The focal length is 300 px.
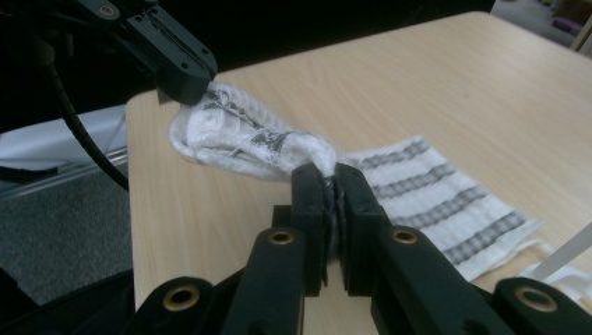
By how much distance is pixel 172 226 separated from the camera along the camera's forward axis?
0.845ft

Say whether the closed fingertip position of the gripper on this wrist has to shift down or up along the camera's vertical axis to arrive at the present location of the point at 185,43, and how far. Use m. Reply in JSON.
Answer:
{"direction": "up", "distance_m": 0.063}

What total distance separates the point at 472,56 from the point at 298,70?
9.66 inches

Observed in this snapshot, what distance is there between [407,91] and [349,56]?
0.11 metres

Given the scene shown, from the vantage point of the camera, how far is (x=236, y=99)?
0.446ft

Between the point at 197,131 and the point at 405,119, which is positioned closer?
the point at 197,131

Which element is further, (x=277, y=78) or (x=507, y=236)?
(x=277, y=78)

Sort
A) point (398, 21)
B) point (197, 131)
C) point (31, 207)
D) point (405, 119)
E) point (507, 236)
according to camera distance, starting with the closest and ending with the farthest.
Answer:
point (197, 131) → point (507, 236) → point (405, 119) → point (31, 207) → point (398, 21)

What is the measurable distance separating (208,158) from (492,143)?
30.3 cm

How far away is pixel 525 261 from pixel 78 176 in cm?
136.5

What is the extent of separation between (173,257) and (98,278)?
85.3 cm

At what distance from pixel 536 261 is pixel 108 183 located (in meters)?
1.25

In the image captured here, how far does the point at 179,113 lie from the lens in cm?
13.6

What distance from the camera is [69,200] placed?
1.08m

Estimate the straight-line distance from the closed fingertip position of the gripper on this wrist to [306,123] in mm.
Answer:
233

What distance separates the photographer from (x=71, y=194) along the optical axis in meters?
1.09

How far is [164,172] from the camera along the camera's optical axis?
0.30 m

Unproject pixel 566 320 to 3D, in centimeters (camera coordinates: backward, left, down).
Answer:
(-4.8, -4.3, 2.4)

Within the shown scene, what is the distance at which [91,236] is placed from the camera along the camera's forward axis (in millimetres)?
981

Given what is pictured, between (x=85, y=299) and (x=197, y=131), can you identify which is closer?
(x=197, y=131)

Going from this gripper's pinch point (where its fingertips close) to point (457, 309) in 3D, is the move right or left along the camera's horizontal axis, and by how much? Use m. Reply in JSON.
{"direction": "right", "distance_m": 0.017}

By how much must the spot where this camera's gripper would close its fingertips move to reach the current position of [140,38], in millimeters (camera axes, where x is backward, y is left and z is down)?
(-18, 76, -62)

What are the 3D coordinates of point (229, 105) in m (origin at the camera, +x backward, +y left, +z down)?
(-0.134, 0.029, -0.027)

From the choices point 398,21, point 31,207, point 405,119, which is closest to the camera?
point 405,119

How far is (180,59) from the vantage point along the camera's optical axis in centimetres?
13.4

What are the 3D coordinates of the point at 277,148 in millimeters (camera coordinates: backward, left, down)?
(-109, 7, -7)

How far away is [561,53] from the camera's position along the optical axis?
41.7 centimetres
